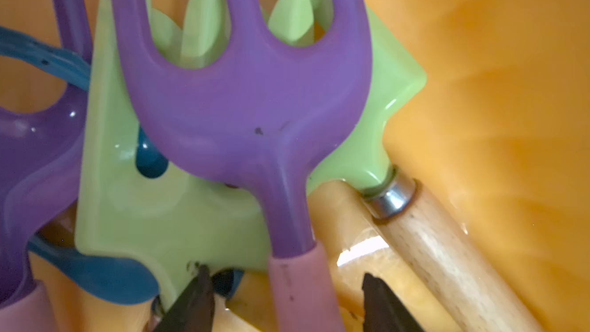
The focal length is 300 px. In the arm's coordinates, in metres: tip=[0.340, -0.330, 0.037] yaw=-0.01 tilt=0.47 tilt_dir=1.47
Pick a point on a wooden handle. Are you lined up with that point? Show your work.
Wooden handle: at (426, 237)
Where the gripper would land: (285, 294)
Gap right in the picture ≈ 0.048 m
Gap up in the picture ≈ 0.015 m
Picture right, in the arm's axes = (cos(yaw), sin(yaw)) = (cos(-0.01), sin(-0.01)) = (1.000, -0.010)
Picture up, in the arm's axes = (-sin(yaw), cos(yaw)) = (0.010, 1.000)
Move = gap right × picture right + gap up × picture up = 0.048 × (1.000, -0.010) + 0.015 × (0.010, 1.000) = (0.048, 0.015) m
Target = tip + move = (0.340, -0.330) + (0.048, 0.015) = (0.388, -0.315) m
Length of the move = √(0.048² + 0.015²) = 0.050 m
Lined up (within 0.02 m)? 0.050 ≥ 0.02, so no
